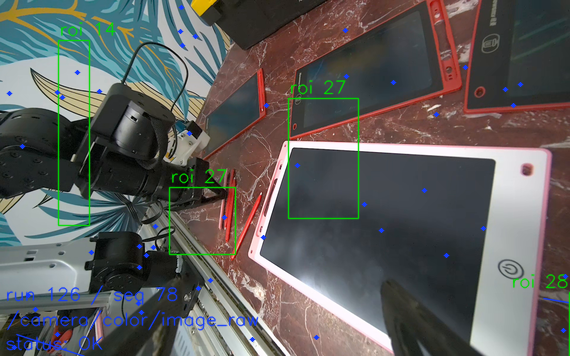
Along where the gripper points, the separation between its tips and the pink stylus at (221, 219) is 0.252 metres.
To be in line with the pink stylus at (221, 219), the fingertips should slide 0.117 metres left.
